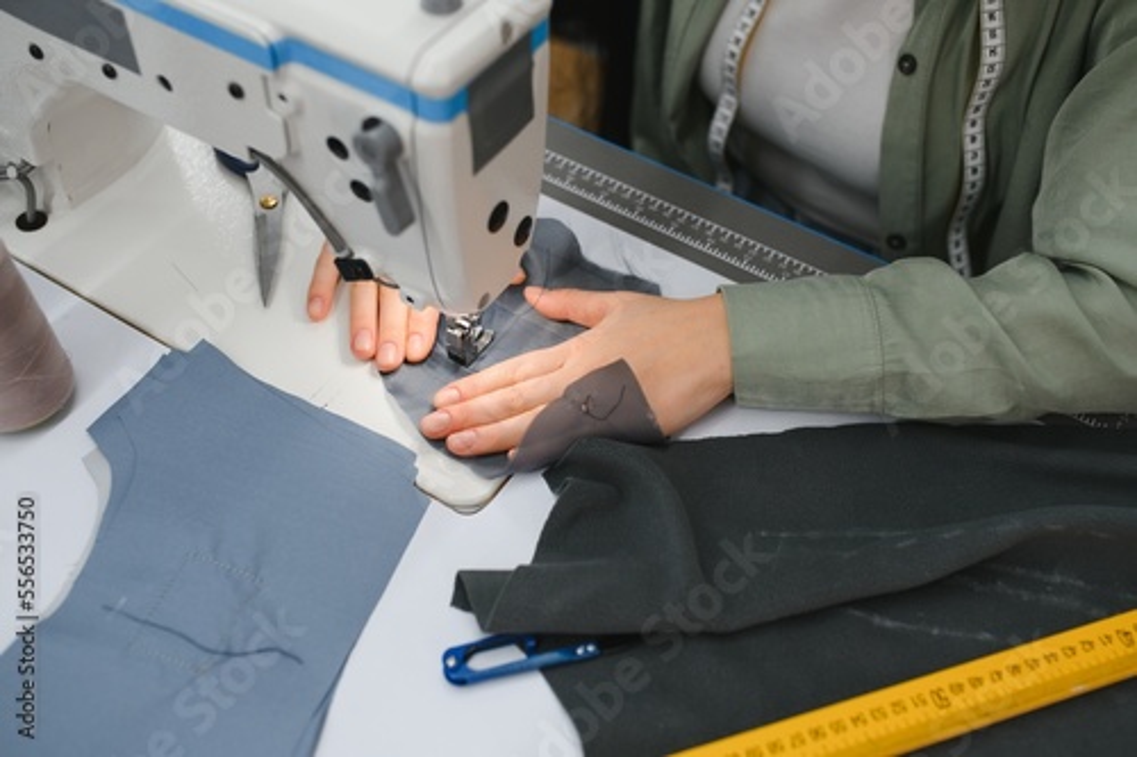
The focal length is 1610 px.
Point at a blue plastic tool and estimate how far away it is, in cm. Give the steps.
Location: (524, 664)
Edge pixels: (442, 664), (599, 649)
Size in pixels = sqrt((599 - 442)^2 + (664 - 649)^2) = 158 px
Physical size: about 8.5 cm
Depth = focal length * physical size / size in pixels = 1610 * 8.5 / 158 = 86.6 cm
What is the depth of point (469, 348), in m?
0.976
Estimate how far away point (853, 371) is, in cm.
96.3
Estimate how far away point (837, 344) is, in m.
0.969
